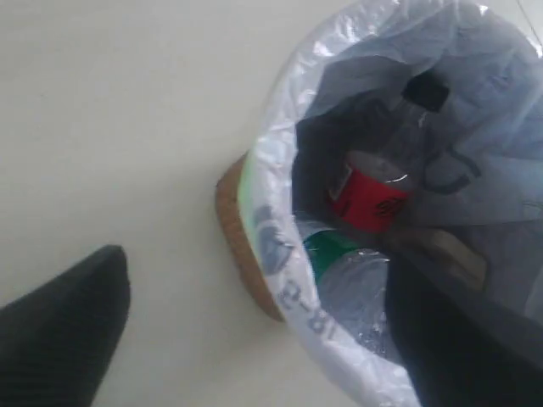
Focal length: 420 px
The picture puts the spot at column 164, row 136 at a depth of 437 millimetres.
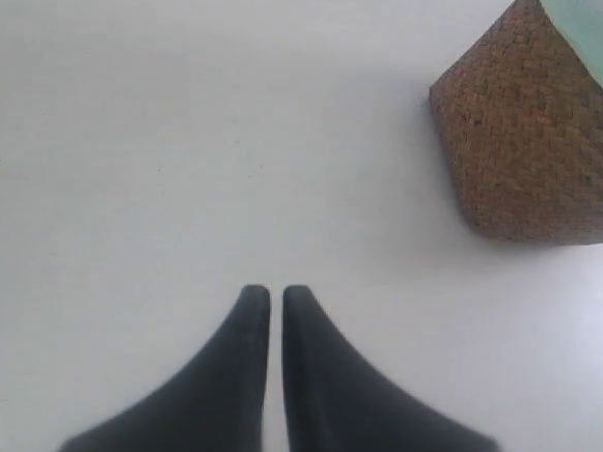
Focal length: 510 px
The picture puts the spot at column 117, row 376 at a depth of 292 millimetres.
